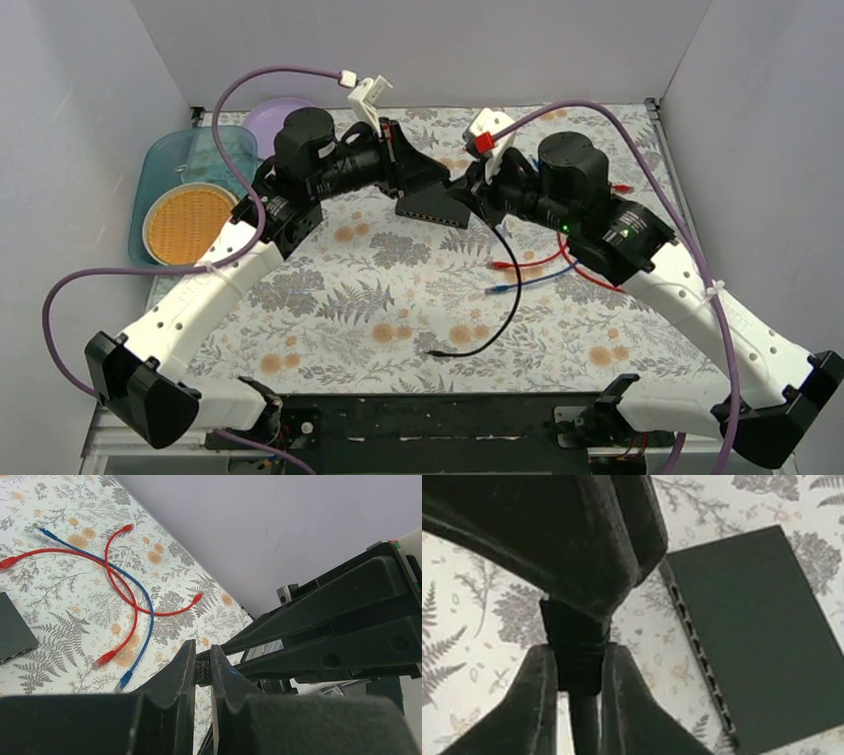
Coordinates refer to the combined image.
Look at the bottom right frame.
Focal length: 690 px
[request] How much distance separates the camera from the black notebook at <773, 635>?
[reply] 49.8 cm
